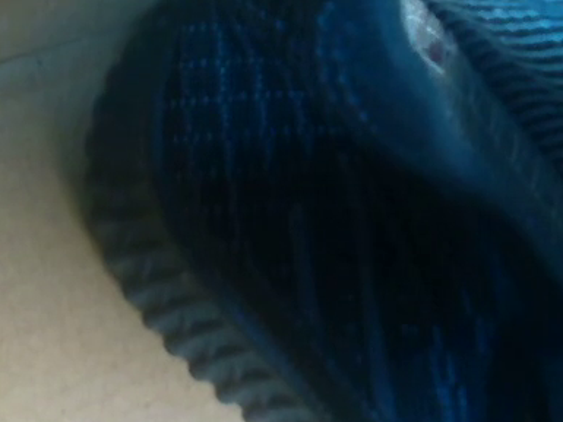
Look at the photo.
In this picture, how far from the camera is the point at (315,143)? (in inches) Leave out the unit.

5.4

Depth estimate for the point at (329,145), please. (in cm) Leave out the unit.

13.7

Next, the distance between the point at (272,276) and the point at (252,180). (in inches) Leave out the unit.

0.6

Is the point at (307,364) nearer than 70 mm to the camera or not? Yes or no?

no

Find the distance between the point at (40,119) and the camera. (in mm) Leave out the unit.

164

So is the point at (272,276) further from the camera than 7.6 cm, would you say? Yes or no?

yes

